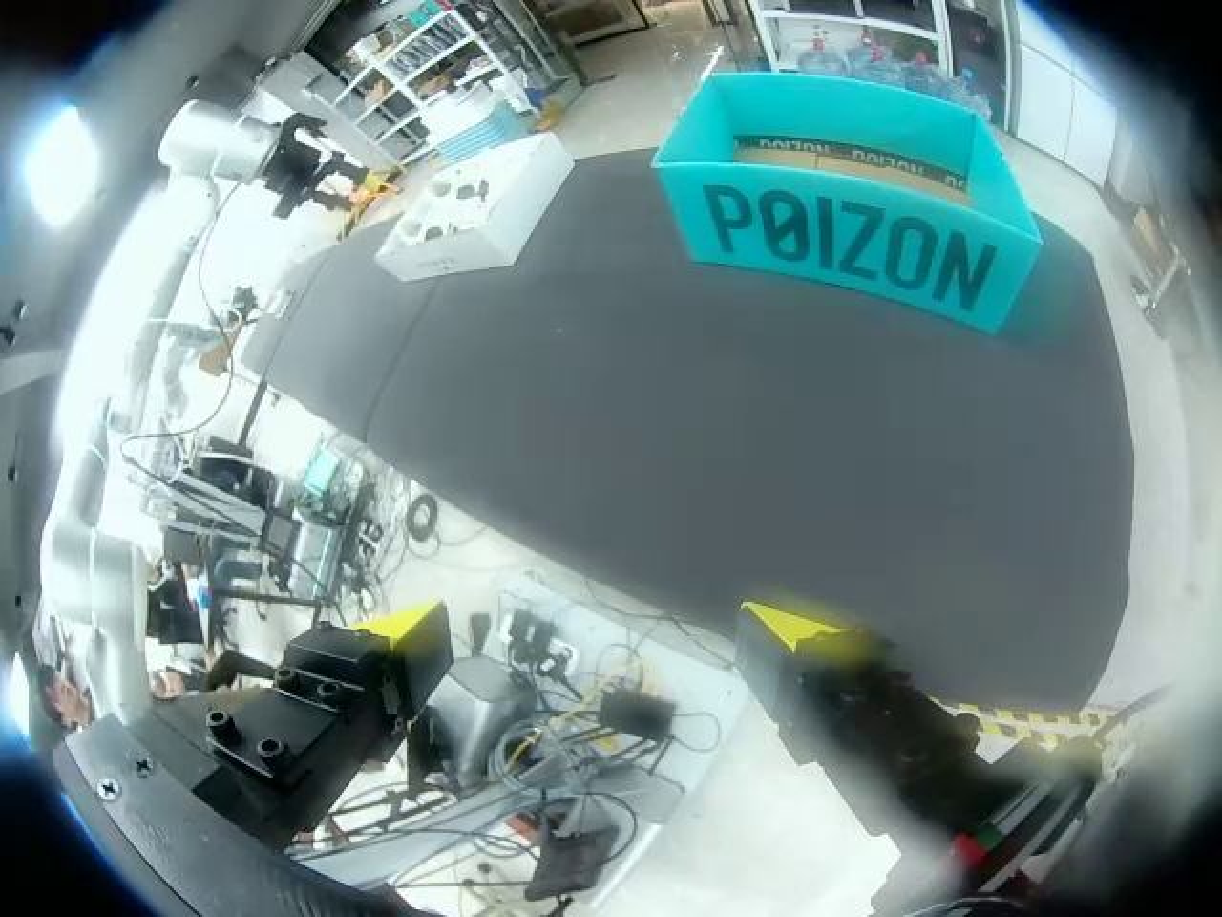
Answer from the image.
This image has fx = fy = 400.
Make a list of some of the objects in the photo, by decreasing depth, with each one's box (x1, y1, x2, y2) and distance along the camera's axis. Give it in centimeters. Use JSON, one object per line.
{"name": "light blue storage bin", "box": [435, 101, 527, 162], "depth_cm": 190.1}
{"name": "white box with holes", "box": [376, 132, 573, 281], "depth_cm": 61.3}

